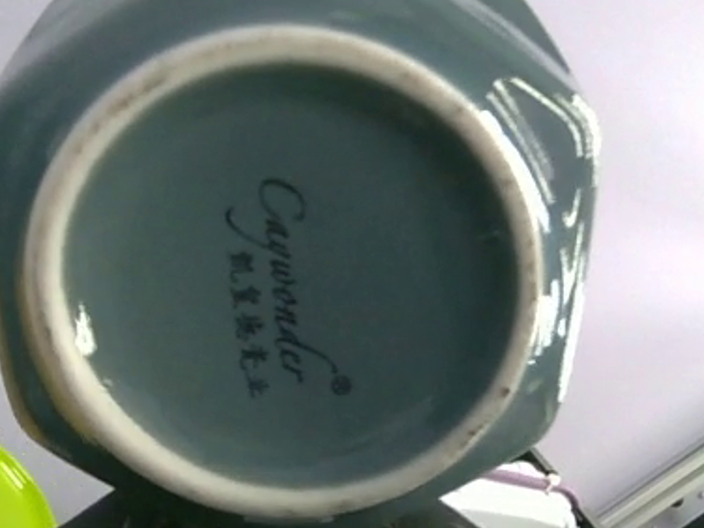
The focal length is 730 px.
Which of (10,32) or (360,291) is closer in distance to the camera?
(360,291)

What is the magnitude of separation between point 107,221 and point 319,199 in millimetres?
21

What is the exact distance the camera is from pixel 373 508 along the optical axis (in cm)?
7.9

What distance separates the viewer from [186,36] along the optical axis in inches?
2.68

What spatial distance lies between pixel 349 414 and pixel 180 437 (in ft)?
0.061

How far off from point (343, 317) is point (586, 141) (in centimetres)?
3.2

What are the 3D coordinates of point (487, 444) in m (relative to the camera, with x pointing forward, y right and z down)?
(0.080, 0.015, 0.020)

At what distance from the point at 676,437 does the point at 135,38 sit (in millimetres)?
888

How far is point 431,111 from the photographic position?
0.230 ft

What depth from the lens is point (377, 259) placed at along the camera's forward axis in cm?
7.6

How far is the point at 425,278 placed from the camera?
0.077 metres

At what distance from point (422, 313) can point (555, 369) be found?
0.057 feet

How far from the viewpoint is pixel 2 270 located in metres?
0.073

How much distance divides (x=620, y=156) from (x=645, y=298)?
155 millimetres

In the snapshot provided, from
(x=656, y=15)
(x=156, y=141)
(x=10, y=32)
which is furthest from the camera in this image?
(x=656, y=15)

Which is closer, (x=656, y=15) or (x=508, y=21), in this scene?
(x=508, y=21)

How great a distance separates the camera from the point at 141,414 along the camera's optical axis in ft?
0.250

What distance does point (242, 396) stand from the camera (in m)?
0.079

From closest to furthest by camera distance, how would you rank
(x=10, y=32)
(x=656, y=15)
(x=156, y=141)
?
(x=156, y=141) → (x=10, y=32) → (x=656, y=15)

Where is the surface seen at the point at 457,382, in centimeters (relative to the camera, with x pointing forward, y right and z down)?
(7.9, 1.1, 1.3)

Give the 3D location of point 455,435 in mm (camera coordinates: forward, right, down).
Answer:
(78, 11, 18)

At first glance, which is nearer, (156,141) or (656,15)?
(156,141)

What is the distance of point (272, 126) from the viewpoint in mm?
71
